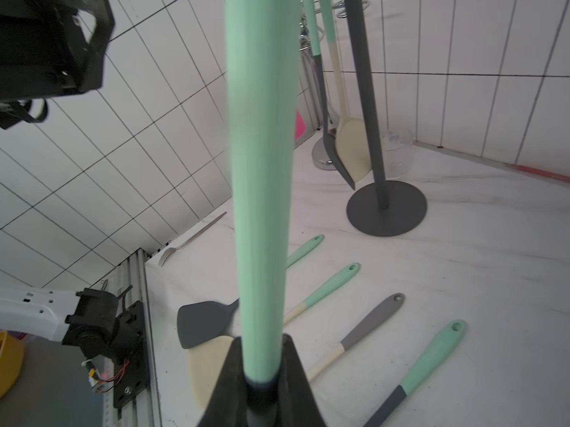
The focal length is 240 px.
(1) Find the distance between point (527, 402) and the camera.
Solution: 0.274 meters
(2) Roughly how much farther back than point (439, 375) is point (342, 217)?
Solution: 0.212 meters
(3) please estimate depth for point (92, 62)
Solution: 0.171 meters
(4) Depth to point (457, 238), please.
Solution: 0.412 meters
(5) How far does the camera sit from point (502, 132)?
Solution: 0.467 meters
(6) camera to point (152, 27) distance pls
Solution: 0.510 meters
(7) How far apart, point to point, are point (439, 375) and point (502, 132)?
Solution: 0.405 meters
